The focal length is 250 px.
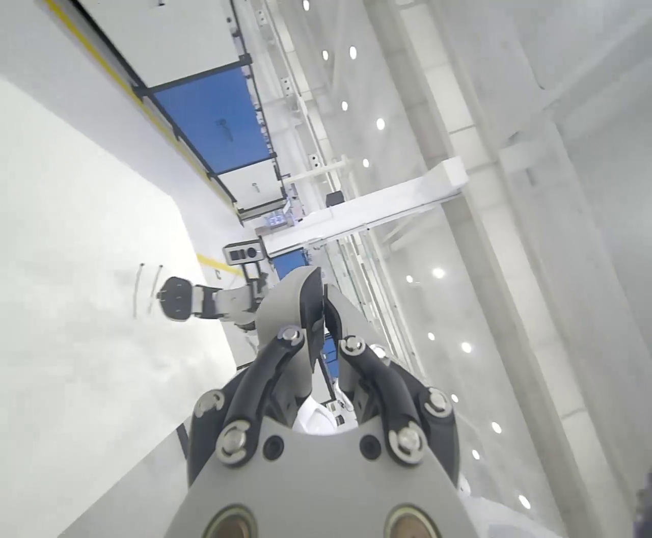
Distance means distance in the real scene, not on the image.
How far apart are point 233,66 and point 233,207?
6.826 feet

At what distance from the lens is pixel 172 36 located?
1.335 metres

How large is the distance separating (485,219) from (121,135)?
10.244ft

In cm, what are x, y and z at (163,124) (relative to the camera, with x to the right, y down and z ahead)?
(-127.9, -129.6, 187.0)

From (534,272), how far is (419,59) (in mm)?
2594

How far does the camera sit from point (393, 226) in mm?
4433

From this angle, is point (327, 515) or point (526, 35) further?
point (526, 35)

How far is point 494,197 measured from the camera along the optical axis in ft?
8.076

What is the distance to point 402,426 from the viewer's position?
0.062 m

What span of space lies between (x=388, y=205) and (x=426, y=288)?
6.247 ft

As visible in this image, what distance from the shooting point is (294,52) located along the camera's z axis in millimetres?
4688

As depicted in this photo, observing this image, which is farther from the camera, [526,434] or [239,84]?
[526,434]

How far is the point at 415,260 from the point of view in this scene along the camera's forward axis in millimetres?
4201

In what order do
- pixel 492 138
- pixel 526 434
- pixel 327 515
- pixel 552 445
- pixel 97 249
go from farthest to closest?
pixel 526 434
pixel 552 445
pixel 492 138
pixel 97 249
pixel 327 515

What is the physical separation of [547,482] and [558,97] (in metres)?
4.465

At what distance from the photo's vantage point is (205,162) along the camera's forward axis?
2526 mm

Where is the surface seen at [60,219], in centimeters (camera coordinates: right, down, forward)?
(-38.1, -9.3, 32.8)

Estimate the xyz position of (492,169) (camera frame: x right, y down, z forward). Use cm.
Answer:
(186.4, -121.6, 247.0)

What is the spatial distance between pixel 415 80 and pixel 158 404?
387.1 cm

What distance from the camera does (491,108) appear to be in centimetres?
226.5

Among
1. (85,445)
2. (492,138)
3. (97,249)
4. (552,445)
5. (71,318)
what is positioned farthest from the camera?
(552,445)

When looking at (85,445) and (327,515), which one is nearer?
(327,515)

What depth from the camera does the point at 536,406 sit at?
2.774m
